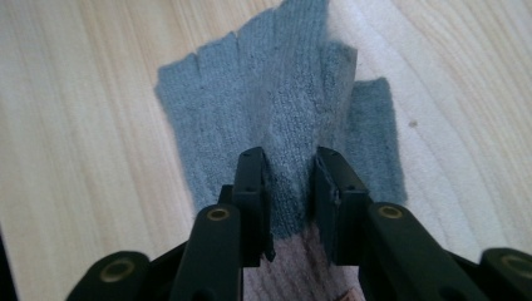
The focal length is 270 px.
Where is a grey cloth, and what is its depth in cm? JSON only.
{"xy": [265, 92], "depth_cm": 10.3}
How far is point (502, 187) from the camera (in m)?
0.134
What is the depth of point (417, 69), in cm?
14.0
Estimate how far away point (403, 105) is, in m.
0.139
